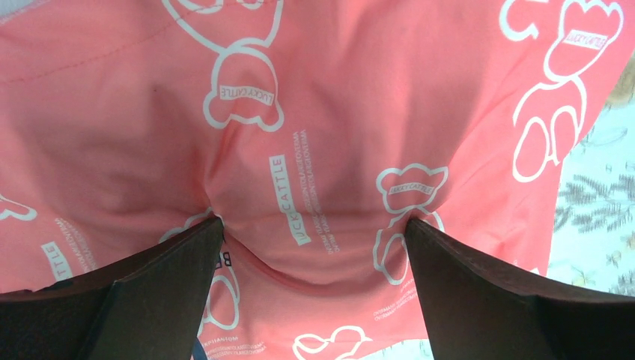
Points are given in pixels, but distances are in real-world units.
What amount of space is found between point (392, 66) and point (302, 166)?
0.158 ft

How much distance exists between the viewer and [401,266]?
0.144 m

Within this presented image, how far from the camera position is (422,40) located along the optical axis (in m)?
0.110

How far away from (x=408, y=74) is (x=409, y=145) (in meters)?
0.026

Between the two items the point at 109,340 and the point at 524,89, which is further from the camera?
the point at 524,89

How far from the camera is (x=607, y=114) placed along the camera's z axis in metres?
0.174

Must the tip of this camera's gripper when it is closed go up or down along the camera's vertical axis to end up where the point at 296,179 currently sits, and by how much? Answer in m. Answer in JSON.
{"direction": "up", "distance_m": 0.020}

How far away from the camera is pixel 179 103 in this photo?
0.374 feet

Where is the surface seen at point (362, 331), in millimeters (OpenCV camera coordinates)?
(21, 71, 154)

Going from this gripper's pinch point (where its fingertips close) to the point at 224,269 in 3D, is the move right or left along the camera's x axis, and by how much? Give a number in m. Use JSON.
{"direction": "left", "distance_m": 0.039}

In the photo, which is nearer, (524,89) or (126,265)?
(126,265)

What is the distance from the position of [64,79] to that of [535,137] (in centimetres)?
17.8

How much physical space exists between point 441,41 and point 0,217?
6.86 inches

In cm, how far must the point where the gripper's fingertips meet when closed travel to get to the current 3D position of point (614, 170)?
17.6

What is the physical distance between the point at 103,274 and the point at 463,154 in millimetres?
125

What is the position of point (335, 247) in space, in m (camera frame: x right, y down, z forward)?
(0.007, 0.027, 0.135)

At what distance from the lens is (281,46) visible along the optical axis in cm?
11.1

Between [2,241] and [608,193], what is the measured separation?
29.9cm

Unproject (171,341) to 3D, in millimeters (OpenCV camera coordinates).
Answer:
(-46, 49, 99)

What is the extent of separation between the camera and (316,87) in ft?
0.378

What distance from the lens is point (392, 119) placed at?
11.8 cm

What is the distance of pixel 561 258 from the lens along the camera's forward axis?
195 mm

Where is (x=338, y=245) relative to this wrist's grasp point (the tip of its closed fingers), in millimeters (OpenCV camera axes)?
(10, 7, -14)

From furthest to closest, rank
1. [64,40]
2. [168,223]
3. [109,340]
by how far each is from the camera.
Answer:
[168,223] → [64,40] → [109,340]

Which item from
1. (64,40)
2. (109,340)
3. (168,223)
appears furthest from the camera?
(168,223)

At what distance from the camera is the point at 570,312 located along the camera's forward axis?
0.175ft

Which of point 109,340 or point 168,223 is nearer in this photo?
point 109,340
